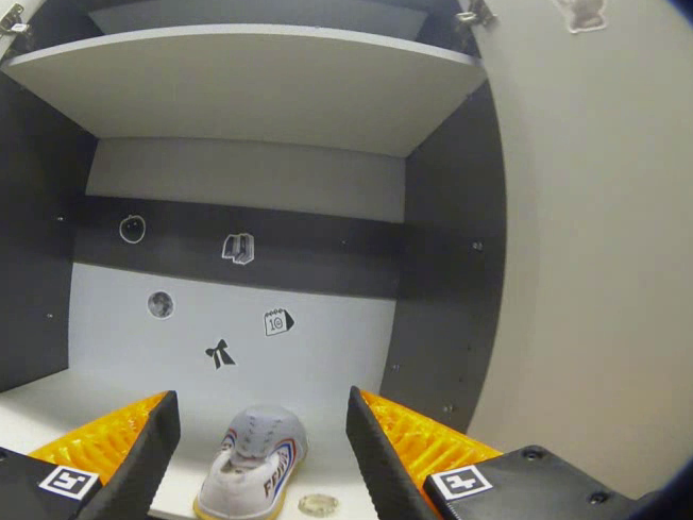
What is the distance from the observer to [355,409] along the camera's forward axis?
5.23 inches

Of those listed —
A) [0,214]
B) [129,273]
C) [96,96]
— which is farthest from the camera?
[129,273]

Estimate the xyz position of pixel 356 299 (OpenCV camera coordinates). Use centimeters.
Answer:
(1.5, 6.1, 46.5)

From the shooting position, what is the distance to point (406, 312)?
0.435 metres

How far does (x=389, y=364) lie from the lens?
457 millimetres

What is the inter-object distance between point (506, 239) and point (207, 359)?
1.322 ft

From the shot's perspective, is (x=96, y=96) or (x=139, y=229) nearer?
(x=96, y=96)

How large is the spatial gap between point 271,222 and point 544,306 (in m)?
0.365

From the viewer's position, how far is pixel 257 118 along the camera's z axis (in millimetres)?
382

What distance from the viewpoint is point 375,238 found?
47.2 cm

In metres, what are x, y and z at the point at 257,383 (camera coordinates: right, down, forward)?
(-0.116, 0.197, 0.436)

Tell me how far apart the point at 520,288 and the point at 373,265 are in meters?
0.289

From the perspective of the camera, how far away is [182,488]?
21.4cm

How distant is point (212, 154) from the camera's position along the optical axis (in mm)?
441

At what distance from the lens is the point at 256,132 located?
42.4cm

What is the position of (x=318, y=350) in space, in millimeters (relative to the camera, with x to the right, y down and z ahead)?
(-35, 141, 453)

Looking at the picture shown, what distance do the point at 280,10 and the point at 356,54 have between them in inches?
8.07

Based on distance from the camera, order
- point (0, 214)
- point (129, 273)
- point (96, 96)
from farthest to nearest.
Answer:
point (129, 273)
point (96, 96)
point (0, 214)

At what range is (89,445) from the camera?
2.76 inches

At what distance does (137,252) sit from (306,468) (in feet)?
1.281

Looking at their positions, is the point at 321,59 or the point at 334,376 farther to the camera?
the point at 334,376

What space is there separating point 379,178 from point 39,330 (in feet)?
1.799

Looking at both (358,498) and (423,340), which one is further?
(423,340)
